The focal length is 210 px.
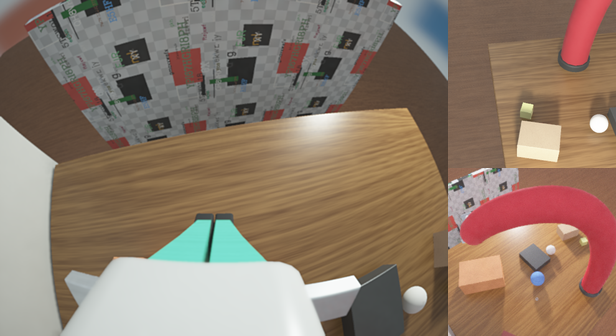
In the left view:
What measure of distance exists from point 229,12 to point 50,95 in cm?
223.9

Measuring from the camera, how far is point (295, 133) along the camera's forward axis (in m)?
0.298

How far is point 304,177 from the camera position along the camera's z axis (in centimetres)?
26.9

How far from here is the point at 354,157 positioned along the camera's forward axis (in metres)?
0.285

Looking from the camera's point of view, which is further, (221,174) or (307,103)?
(307,103)

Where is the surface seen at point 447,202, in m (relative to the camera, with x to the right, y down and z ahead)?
(0.471, 0.071, 0.252)

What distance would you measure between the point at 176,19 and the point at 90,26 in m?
0.144

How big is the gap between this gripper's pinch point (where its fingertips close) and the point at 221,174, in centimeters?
16.6

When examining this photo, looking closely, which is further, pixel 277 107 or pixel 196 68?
pixel 277 107

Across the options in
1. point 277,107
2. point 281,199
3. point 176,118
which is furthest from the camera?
point 277,107

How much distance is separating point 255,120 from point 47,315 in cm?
65.2

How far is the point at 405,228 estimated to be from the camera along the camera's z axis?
0.778 feet

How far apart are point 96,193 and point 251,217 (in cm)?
21.4

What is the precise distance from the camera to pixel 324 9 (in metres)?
0.285

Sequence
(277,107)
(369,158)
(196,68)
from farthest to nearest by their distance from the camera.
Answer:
(277,107) → (196,68) → (369,158)

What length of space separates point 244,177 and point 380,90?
2238mm

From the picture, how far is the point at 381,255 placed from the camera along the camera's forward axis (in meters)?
0.223

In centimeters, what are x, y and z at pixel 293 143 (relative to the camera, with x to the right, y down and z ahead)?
(10.1, -3.7, 29.1)

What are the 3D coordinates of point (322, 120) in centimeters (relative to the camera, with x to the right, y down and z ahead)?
(16.2, -7.8, 31.0)

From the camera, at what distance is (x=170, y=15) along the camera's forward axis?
0.871 ft

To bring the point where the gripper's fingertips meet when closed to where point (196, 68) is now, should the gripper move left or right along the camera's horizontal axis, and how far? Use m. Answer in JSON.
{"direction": "left", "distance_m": 0.050}

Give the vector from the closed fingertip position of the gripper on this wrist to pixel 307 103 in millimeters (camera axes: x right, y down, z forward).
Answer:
(253, -220, 466)

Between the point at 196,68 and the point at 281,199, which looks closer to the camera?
the point at 281,199

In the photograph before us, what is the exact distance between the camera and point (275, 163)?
0.277 m

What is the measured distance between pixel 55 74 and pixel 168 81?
24.0 centimetres

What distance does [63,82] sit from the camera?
12.16 inches
